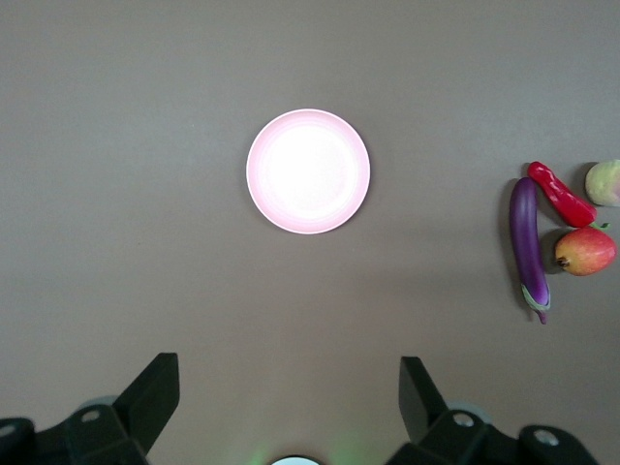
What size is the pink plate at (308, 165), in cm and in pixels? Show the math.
True size: about 19.8 cm
Edges: (308, 109), (308, 233)
Apparent size = 233 - 109 = 124 px
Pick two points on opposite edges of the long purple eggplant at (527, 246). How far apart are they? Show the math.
True size: about 23.3 cm
Edges: (519, 179), (536, 313)
Apparent size = sqrt((536 - 519)^2 + (313 - 179)^2) = 135 px
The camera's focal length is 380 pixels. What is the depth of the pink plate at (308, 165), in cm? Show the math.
Distance from the camera = focal length * true size / apparent size = 380 * 19.8 / 124 = 60.7 cm
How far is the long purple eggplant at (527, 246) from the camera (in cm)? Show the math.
Distance from the camera = focal length * true size / apparent size = 380 * 23.3 / 135 = 65.6 cm
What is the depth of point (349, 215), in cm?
61.4
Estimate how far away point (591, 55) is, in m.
0.593
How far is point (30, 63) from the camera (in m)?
0.607
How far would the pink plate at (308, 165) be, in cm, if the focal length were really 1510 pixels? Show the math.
Distance from the camera = focal length * true size / apparent size = 1510 * 19.8 / 124 = 241.1 cm
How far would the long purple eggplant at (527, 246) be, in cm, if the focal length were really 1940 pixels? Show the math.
Distance from the camera = focal length * true size / apparent size = 1940 * 23.3 / 135 = 334.8 cm
